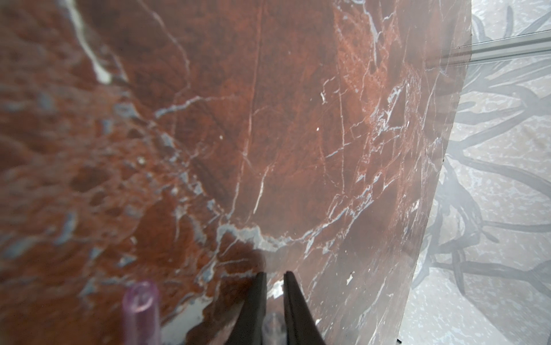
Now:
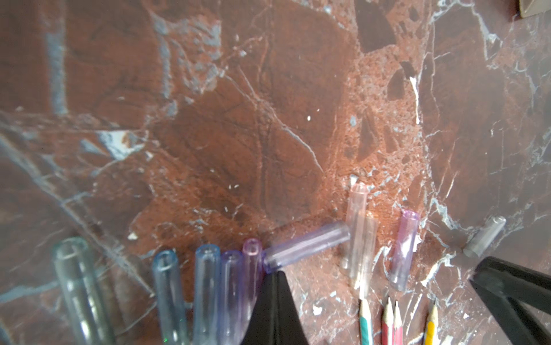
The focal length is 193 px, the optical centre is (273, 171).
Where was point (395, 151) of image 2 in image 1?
[22, 169]
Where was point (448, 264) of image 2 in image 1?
[279, 293]
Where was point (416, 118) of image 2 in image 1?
[91, 66]
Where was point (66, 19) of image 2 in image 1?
out of view
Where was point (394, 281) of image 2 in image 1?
out of view
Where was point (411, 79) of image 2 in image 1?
out of view
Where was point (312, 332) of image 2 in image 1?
out of view
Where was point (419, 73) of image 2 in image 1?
out of view
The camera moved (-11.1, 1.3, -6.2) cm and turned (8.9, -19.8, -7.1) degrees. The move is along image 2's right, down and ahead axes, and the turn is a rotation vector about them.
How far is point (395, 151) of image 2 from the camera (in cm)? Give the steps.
In image 1: (22, 169)
Lens distortion: small
Without the rotation = (22, 169) rotated by (-8.9, 19.8, 7.1) degrees = (149, 177)
Disparity in x = 149 − 395 = -246 px
Pixels from centre = 149 − 273 = -124 px
Depth = (focal length × move right − pixels from centre × move ahead) ÷ disparity = (193 × (-11.1) − (-124) × (-6.2)) ÷ (-246) = (-2142.3 − 768.8) ÷ (-246) = -2911.1 ÷ (-246) = 11.8 cm
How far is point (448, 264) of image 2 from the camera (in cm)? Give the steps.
In image 1: (279, 293)
Lens distortion: small, but non-square pixels can throw off triangulation
Depth by eye ≈ 15.5 cm
